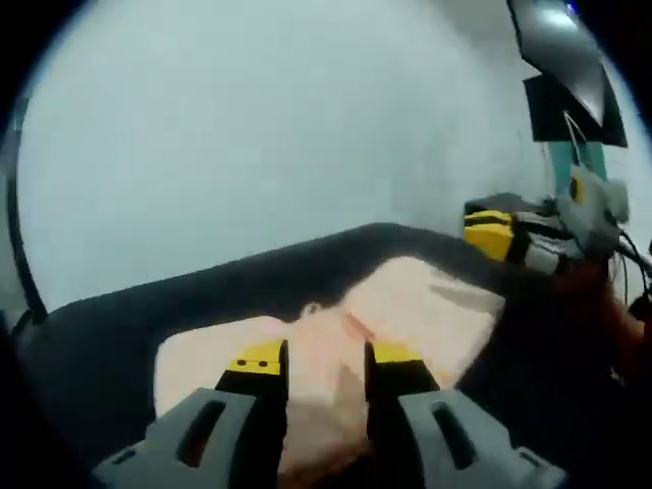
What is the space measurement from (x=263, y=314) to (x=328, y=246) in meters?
0.284

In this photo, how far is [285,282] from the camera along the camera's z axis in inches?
14.06

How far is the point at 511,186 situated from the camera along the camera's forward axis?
149.8cm

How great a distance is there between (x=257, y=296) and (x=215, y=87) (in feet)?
1.605

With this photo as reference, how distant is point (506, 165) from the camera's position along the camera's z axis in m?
1.421

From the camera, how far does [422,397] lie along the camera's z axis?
5.4 cm

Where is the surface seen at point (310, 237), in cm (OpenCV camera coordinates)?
(-5.9, -1.9, 59.9)

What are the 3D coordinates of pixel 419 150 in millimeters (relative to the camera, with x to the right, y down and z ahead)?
(356, -383, 768)

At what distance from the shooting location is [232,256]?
49.3 centimetres

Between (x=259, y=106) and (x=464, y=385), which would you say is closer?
(x=464, y=385)

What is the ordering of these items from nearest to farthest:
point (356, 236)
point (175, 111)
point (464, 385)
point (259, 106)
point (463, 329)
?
point (464, 385), point (463, 329), point (175, 111), point (259, 106), point (356, 236)

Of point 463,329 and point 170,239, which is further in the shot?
point 170,239

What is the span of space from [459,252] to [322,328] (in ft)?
1.134

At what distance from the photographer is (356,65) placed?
53.9 centimetres

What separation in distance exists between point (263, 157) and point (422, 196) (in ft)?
2.133

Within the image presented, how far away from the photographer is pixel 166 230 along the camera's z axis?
1.272 ft

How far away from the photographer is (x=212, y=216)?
17.54 inches

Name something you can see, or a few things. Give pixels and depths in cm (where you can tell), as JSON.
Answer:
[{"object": "black table", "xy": [112, 326]}, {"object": "peach towel", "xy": [428, 306], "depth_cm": 24.6}, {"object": "white wall", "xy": [255, 132], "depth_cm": 45.2}]
